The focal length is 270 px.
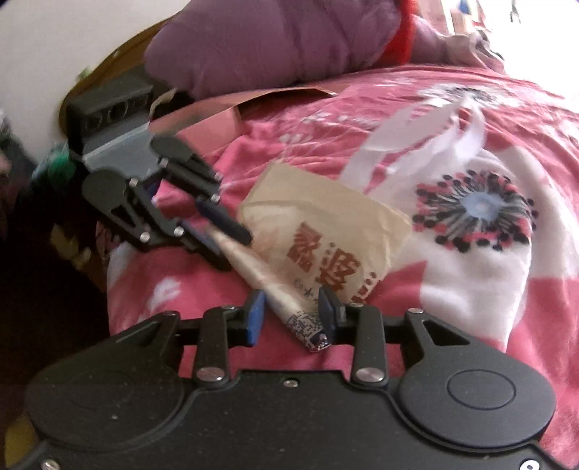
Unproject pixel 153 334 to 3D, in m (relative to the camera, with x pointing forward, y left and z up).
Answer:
(0.077, 0.046, -0.034)

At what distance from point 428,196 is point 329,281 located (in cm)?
11.6

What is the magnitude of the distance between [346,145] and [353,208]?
0.165 metres

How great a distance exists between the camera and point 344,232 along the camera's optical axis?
17.5 centimetres

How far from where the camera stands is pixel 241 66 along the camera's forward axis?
61.0 centimetres

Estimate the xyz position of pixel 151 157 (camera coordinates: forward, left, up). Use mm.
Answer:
(221, 131, 71)

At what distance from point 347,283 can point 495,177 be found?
17.5 centimetres

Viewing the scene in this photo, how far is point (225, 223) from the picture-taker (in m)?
0.222

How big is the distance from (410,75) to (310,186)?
2.094 feet

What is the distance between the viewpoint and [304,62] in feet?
2.155

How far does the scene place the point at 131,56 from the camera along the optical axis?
1155 millimetres

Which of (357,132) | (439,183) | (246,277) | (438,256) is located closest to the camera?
(438,256)

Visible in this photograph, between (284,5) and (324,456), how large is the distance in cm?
82.8

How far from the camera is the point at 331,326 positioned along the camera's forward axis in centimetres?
9.6

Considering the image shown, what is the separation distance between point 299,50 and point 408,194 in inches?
24.84

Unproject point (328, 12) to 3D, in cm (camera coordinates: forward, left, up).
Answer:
(54.5, -10.0, 60.1)

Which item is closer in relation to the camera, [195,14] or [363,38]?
[195,14]

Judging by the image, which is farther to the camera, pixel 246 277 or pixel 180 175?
pixel 180 175

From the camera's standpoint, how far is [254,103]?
549 millimetres

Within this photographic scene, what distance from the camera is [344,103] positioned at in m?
0.433

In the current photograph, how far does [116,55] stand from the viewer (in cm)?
111.2

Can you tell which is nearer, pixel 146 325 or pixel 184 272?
pixel 146 325

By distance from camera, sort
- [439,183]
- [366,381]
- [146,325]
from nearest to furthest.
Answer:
[366,381]
[146,325]
[439,183]
